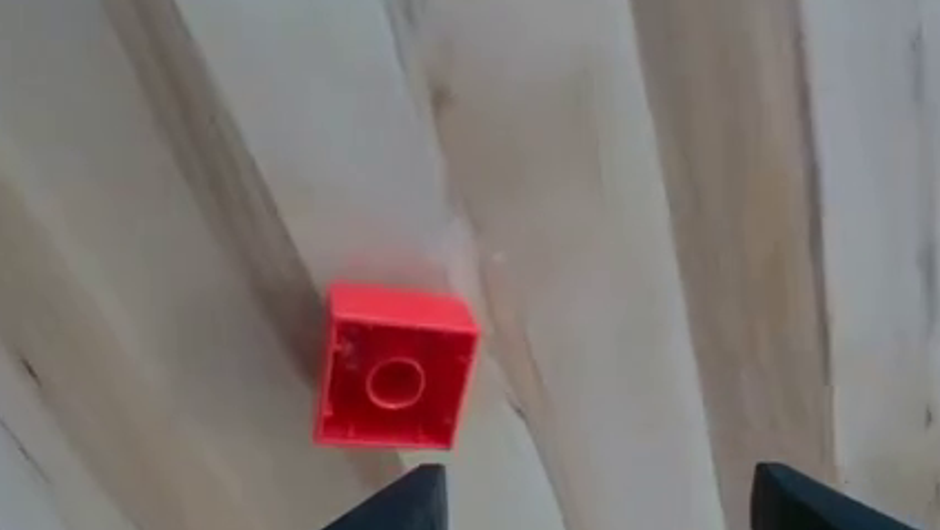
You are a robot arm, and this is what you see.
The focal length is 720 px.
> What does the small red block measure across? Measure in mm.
Just about 30 millimeters.
